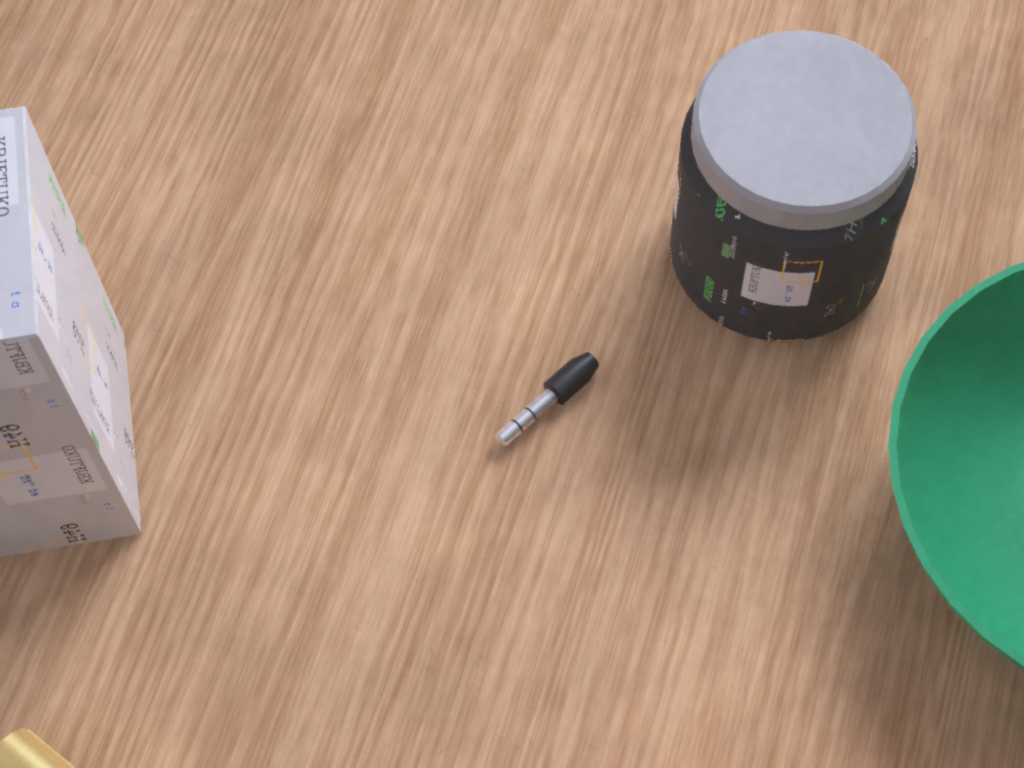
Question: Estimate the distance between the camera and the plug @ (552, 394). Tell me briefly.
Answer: About 729 mm.

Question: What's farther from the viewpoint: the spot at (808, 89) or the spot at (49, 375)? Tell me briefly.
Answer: The spot at (808, 89), I'd say.

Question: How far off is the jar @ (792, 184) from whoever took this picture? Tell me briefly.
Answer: Depth: 666 mm.

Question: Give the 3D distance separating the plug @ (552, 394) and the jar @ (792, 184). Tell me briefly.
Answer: About 131 mm apart.

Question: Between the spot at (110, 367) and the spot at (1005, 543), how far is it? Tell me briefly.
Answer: About 348 mm.

